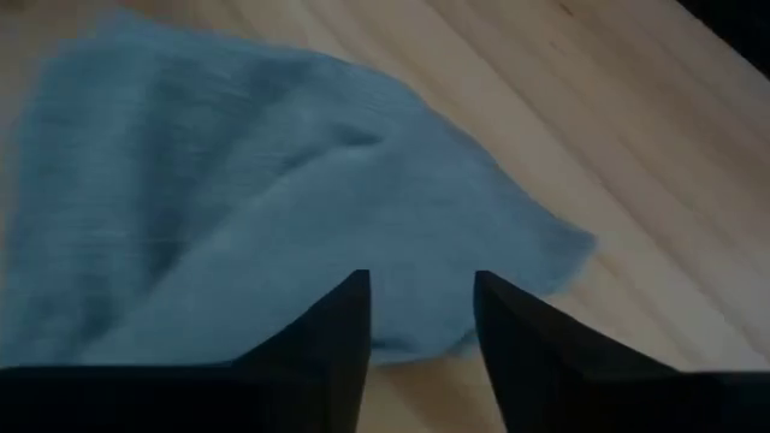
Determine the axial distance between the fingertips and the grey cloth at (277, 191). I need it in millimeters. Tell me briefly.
Roughly 68 millimeters.
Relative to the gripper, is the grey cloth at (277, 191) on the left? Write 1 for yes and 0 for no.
1
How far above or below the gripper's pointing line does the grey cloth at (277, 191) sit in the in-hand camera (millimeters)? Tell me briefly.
A correction of 7 millimeters up.
